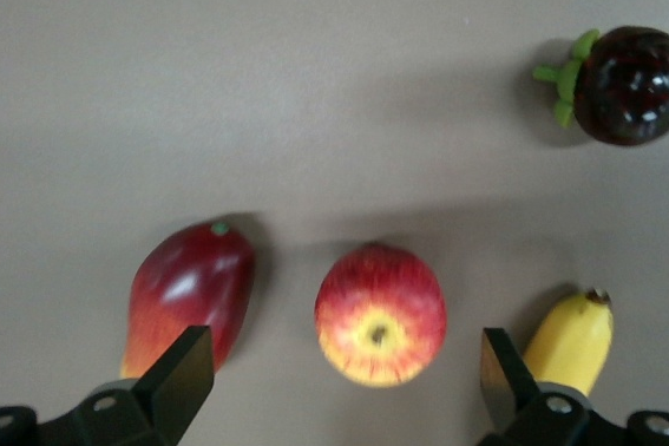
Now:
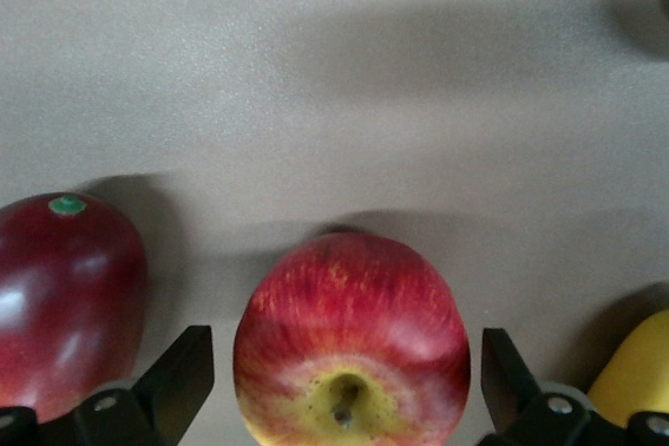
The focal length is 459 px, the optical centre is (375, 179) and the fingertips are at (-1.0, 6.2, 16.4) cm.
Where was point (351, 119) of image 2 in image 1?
[374, 182]
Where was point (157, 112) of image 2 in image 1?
[260, 176]
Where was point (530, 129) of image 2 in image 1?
[481, 186]
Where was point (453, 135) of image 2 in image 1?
[435, 190]
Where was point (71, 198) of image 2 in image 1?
[221, 224]
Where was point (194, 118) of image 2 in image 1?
[281, 180]
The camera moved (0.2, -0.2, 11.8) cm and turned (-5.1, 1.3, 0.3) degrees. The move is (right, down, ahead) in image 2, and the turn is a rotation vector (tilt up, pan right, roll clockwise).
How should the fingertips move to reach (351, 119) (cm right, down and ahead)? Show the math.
Same point in image 1: (374, 182)
Lens distortion: small
Without the rotation = (374, 182) rotated by (5.1, -1.3, -0.3) degrees = (363, 141)
Disparity in y = 141 - 119 = 22 px
Pixels from centre = 141 - 179 = -38 px
Depth = (focal length * move down - pixels from centre * move ahead) / disparity = (459 * (-0.2) - (-38) * 11.8) / 22 = (-91.8 - (-448.4)) / 22 = 356.6 / 22 = 16.2 cm
Right of the camera = (x - centre x) * depth / focal length = (351 - 375) * 16.2 / 459 = -0.8 cm
Down from the camera = (y - centre y) * depth / focal length = (119 - 179) * 16.2 / 459 = -2.1 cm
Offset = (right, down, depth) - fingertips = (-0.8, -2.1, 16.2) - (-1.0, 6.2, 16.4) = (0.2, -8.3, -0.2) cm
Is that point where the fingertips would close? no
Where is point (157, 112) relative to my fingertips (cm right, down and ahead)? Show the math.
Same point in image 1: (260, 176)
Lens distortion: small
Without the rotation = (260, 176) rotated by (5.1, -1.3, -0.3) degrees = (248, 136)
Disparity in x = 248 - 157 = 91 px
Pixels from centre = 248 - 375 = -127 px
Depth = (focal length * move right - pixels from centre * move ahead) / disparity = (459 * 0.2 - (-127) * 11.8) / 91 = (91.8 - (-1498.6)) / 91 = 1590.4 / 91 = 17.5 cm
Right of the camera = (x - centre x) * depth / focal length = (157 - 375) * 17.5 / 459 = -8.3 cm
Down from the camera = (y - centre y) * depth / focal length = (112 - 179) * 17.5 / 459 = -2.6 cm
Offset = (right, down, depth) - fingertips = (-8.3, -2.6, 17.5) - (-1.0, 6.2, 16.4) = (-7.3, -8.8, 1.1) cm
Is that point where the fingertips would close? no
